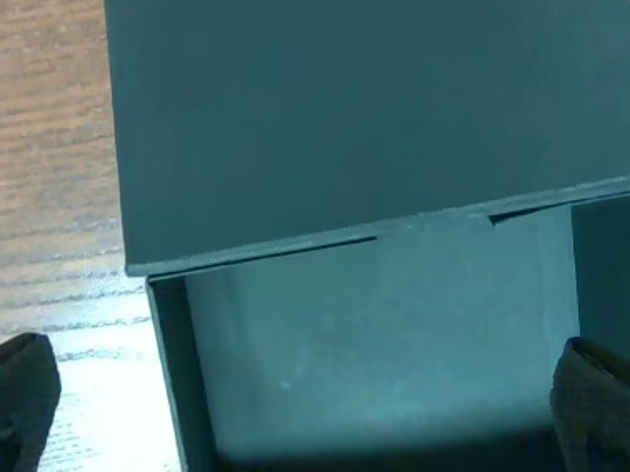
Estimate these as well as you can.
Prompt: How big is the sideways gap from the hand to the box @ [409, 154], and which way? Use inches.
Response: right 1.5 in

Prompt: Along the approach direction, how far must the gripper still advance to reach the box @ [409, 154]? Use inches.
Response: about 3.8 in

